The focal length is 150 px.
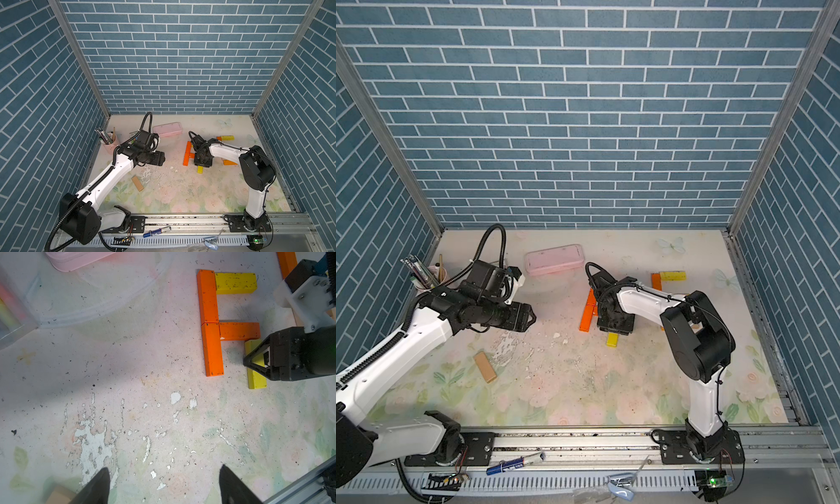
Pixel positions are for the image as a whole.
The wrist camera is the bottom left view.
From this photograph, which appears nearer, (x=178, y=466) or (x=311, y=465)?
(x=178, y=466)

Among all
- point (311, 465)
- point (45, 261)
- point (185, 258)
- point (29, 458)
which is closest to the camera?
point (29, 458)

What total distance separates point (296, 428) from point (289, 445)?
0.04 metres

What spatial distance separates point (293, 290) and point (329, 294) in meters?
0.04

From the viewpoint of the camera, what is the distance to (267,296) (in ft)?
1.06

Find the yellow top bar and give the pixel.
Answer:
(235, 283)

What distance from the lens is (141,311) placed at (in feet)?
0.82

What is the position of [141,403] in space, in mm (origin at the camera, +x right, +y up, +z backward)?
(-44, -41, -238)

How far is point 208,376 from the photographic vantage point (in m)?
0.27

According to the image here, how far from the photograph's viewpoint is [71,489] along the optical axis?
0.20m

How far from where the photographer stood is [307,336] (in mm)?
197

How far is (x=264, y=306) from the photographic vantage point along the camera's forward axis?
1.047ft

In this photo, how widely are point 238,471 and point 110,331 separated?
0.33 meters

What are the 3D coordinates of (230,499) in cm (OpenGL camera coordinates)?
(3.3, -6.0, -7.4)

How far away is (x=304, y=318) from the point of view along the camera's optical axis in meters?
0.20

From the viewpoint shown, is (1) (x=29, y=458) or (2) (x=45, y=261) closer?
(1) (x=29, y=458)

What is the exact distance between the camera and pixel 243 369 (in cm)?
29.5

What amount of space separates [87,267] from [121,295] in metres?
0.06
